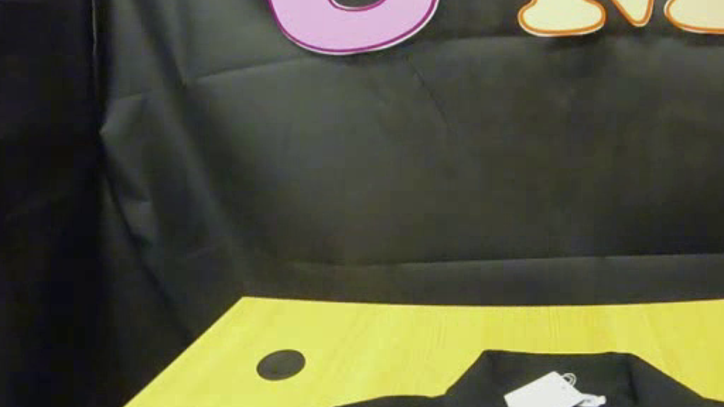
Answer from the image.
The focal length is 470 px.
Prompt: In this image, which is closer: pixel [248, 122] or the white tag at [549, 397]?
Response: the white tag at [549, 397]

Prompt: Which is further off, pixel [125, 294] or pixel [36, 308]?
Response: pixel [125, 294]

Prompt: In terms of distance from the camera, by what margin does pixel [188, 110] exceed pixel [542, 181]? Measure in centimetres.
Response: roughly 14.6 cm

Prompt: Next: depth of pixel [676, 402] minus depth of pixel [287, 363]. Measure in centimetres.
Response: roughly -18.4 cm

